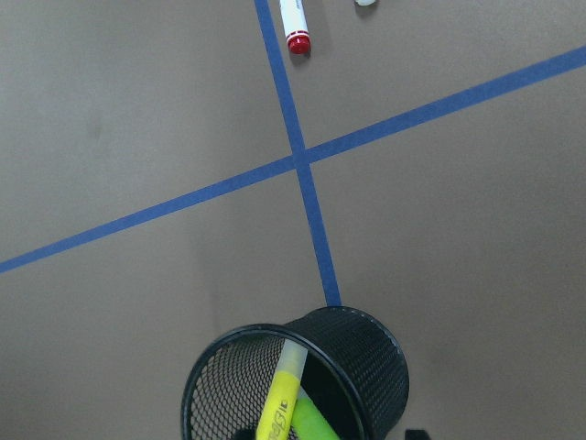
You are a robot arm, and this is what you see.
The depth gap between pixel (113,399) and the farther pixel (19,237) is 6.1 cm.
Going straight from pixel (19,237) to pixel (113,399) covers 18.2 cm.
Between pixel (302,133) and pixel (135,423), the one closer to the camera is pixel (302,133).
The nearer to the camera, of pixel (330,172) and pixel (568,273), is pixel (568,273).
